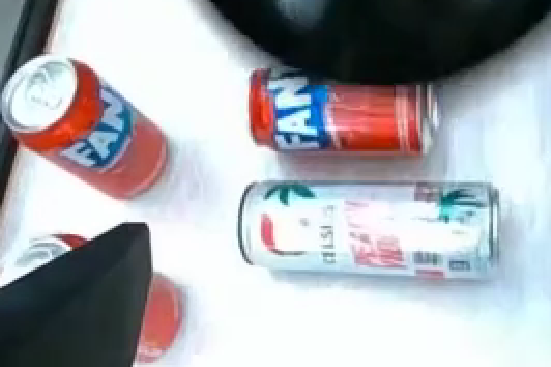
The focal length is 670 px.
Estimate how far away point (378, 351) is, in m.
0.422
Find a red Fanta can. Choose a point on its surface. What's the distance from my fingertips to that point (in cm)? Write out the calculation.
Where the fingertips would meet: at (362, 250), depth: about 11.0 cm
Red Fanta can: at (315, 115), depth: about 43.0 cm
Forward = object depth - fingertip depth = 43.0 - 11.0 = 32.0 cm
Right of the fingertips: about 0.0 cm
Down from the fingertips: about -3.1 cm
Straight-line distance = sqrt(forward^2 + right^2 + down^2) = sqrt(32.0^2 + 0.0^2 + (-3.1)^2) = 32.1 cm
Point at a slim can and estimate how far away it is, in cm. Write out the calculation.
Location: (361, 229)
Edges: (239, 231), (498, 231)
Span in pixels = 498 - 239 = 259 px
True span: about 15.5 cm
Depth = focal length * true span / span in pixels = 670 * 15.5 / 259 = 40.1 cm
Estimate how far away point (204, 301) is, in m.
0.466
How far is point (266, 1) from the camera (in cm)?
8.5
